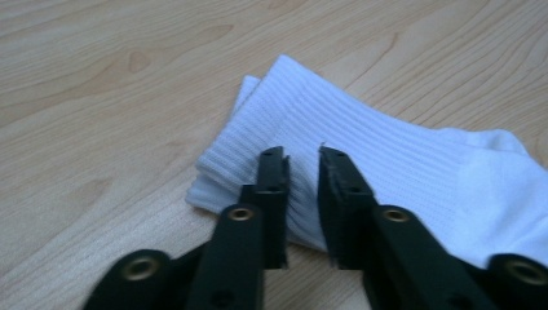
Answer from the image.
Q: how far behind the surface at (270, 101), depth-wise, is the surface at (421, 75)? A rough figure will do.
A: 4 cm
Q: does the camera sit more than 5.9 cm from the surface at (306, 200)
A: yes
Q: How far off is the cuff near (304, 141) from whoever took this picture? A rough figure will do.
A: 11 cm
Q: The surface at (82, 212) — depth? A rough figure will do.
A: 11 cm
